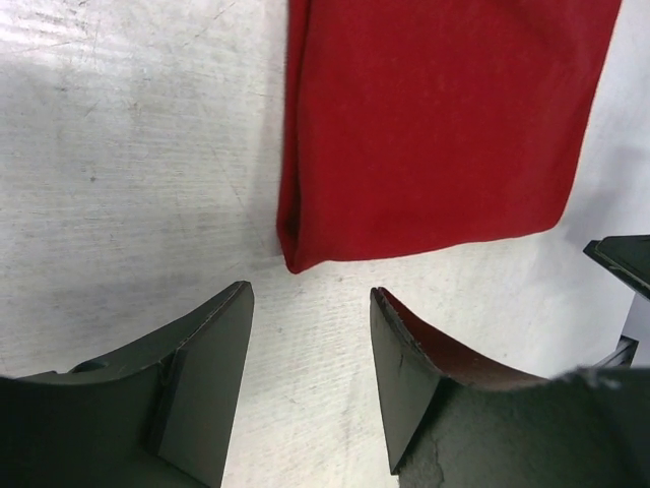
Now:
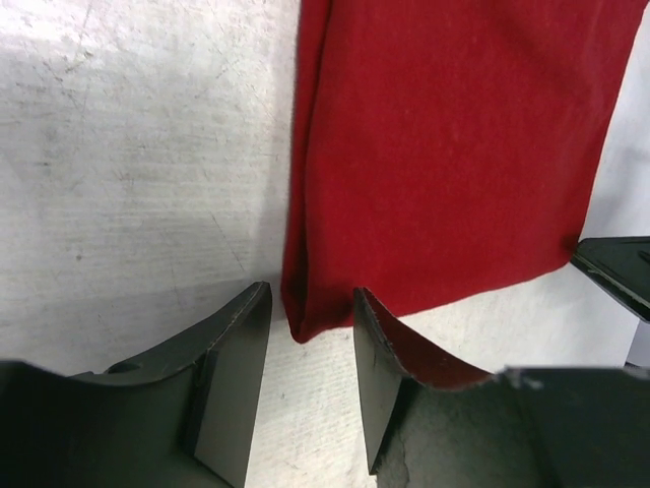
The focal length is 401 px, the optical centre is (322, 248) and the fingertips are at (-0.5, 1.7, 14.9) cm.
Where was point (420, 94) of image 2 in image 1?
[404, 45]
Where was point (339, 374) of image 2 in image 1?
[334, 315]
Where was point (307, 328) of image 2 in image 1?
[301, 259]
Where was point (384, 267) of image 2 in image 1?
[374, 209]
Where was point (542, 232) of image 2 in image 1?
[529, 193]
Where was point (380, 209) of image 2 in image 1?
[369, 153]
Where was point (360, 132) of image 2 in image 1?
[347, 77]
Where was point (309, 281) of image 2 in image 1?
[302, 217]
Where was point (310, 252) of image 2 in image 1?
[302, 189]
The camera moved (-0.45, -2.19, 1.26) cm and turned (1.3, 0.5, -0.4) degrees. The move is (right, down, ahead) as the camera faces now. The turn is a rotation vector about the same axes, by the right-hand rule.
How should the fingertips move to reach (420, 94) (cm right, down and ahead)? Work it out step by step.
Same point in image 1: (404, 45)
Lens distortion: small
Corrected for the turn = (404, 45) rotated by (-1.3, -0.5, 0.4) degrees = (401, 57)
Shift in y = 57 − 94 = -37 px
Pixels from centre = 57 − 248 = -191 px
Depth = (focal length × move down − pixels from centre × move ahead) ÷ shift = (401 × (-2.19) − (-191) × 1.26) ÷ (-37) = (-878.19 − (-240.66)) ÷ (-37) = -637.53 ÷ (-37) = 17.2 cm
Right of the camera = (x − centre x) × depth ÷ focal length = (420 − 322) × 17.2 ÷ 401 = 4.2 cm
Down from the camera = (y − centre y) × depth ÷ focal length = (94 − 248) × 17.2 ÷ 401 = -6.6 cm
Offset = (right, down, depth) − fingertips = (4.2, -6.6, 17.2) − (-0.5, 1.7, 14.9) = (4.7, -8.3, 2.3) cm
Between the fingers? no
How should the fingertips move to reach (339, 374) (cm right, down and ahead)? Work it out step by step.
Same point in image 1: (334, 315)
Lens distortion: small
Corrected for the turn = (334, 315) rotated by (-1.3, -0.5, 0.4) degrees = (330, 324)
Shift in y = 324 − 374 = -50 px
Pixels from centre = 324 − 248 = 76 px
Depth = (focal length × move down − pixels from centre × move ahead) ÷ shift = (401 × (-2.19) − 76 × 1.26) ÷ (-50) = (-878.19 − 95.76) ÷ (-50) = -973.95 ÷ (-50) = 19.5 cm
Right of the camera = (x − centre x) × depth ÷ focal length = (339 − 322) × 19.5 ÷ 401 = 0.8 cm
Down from the camera = (y − centre y) × depth ÷ focal length = (374 − 248) × 19.5 ÷ 401 = 6.1 cm
Offset = (right, down, depth) − fingertips = (0.8, 6.1, 19.5) − (-0.5, 1.7, 14.9) = (1.3, 4.4, 4.6) cm
Between the fingers? no
